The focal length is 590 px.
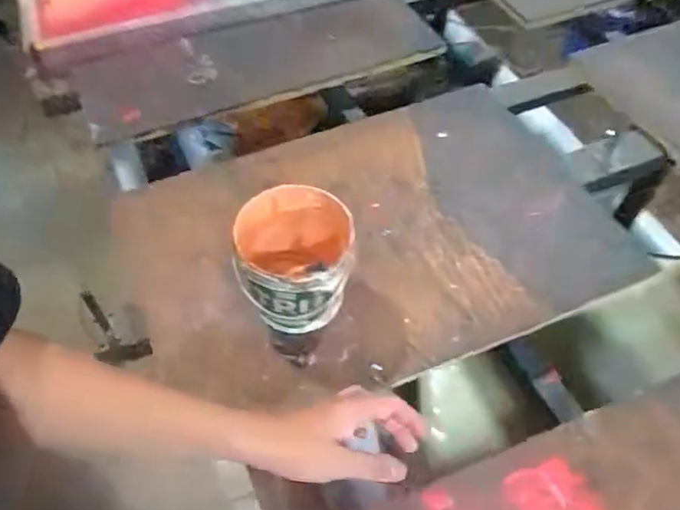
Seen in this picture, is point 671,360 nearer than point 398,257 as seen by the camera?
No

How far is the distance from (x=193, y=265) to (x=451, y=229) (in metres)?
0.340

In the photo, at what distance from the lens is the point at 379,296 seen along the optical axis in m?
0.715

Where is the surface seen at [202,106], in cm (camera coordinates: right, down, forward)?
(-22.1, -23.8, 93.0)

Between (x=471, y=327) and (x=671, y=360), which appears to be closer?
(x=471, y=327)

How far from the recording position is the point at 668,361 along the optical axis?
1.325 m

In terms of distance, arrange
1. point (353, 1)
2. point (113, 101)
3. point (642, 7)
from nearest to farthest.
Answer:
1. point (113, 101)
2. point (353, 1)
3. point (642, 7)

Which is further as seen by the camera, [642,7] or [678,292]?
[642,7]

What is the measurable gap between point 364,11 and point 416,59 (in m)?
0.172

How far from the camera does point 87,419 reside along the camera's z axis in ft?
1.402

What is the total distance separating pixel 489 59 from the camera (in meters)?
2.466

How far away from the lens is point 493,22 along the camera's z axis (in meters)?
2.341

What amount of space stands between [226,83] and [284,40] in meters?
0.141

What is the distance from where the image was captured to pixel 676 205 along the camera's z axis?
6.540 ft

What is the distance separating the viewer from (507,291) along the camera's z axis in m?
0.717

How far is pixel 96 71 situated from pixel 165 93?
0.456 ft

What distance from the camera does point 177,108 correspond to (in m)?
0.927

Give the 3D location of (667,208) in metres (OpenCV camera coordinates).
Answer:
(1.068, -0.153, 2.009)

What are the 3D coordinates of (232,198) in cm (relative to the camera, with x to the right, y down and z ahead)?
(-14.9, -7.9, 80.5)

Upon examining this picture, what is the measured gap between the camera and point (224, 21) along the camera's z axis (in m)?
1.048

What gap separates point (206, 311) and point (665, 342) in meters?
1.095

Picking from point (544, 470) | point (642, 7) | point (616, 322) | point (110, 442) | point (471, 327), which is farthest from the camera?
point (642, 7)

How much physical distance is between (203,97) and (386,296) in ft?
1.540
